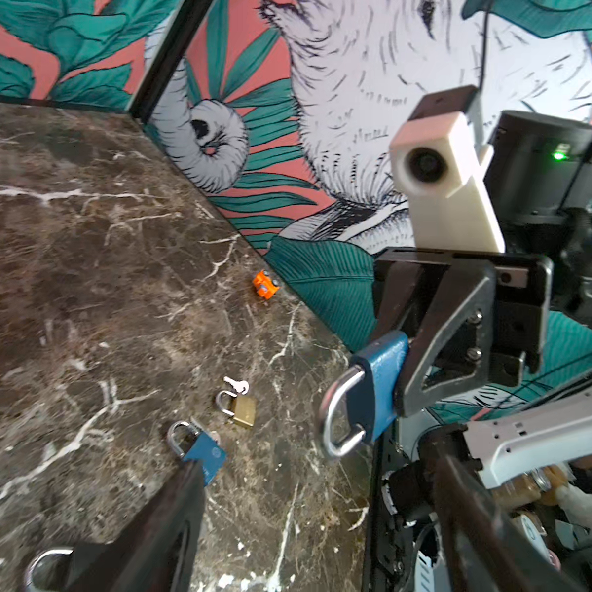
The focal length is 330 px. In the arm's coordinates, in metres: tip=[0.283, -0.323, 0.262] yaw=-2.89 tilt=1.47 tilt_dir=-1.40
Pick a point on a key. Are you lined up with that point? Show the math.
Key: pixel (237, 384)
Going straight down, the gripper lands: below the image
Gap right in the image ~ 0.080 m
Gap up in the image ~ 0.239 m
Image right, in the arm's axes = (cos(yaw), sin(yaw)) = (cos(-2.89), sin(-2.89)) = (-0.969, -0.249)
Image up, in the arm's axes = (-sin(yaw), cos(yaw)) = (0.249, -0.969)
Move = gap right * image right + gap up * image up = 0.080 * (-0.969, -0.249) + 0.239 * (0.249, -0.969) = (-0.018, -0.252) m
Goal = tip + move = (0.283, -0.323) + (-0.018, -0.252) = (0.265, -0.575) m
Distance to move = sqrt((-0.018)**2 + (-0.252)**2) = 0.253 m
Lined up (within 0.02 m)? 0.253 >= 0.02, so no
